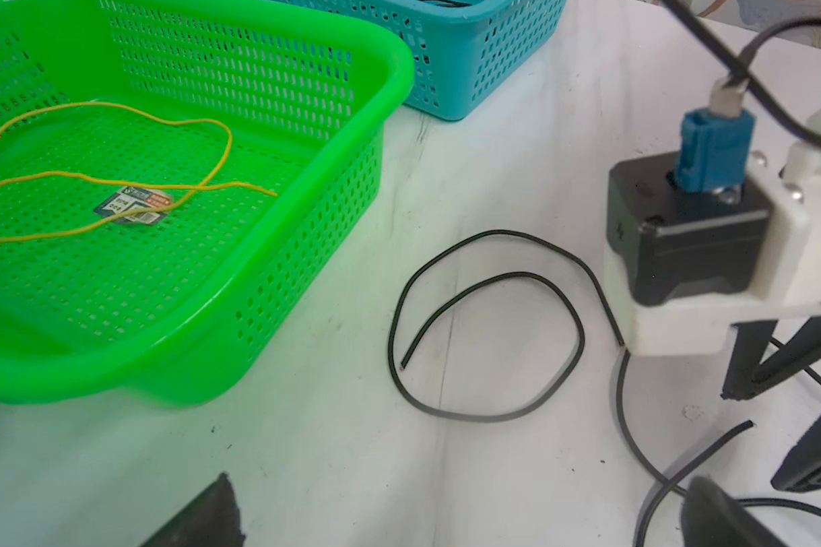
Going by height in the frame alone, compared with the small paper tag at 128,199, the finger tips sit lower.
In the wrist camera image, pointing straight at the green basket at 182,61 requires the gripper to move up.
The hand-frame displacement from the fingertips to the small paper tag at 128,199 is 9.6 inches to the left, 1.2 inches down and 9.8 inches forward.
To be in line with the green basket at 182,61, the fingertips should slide 9.0 inches to the left.
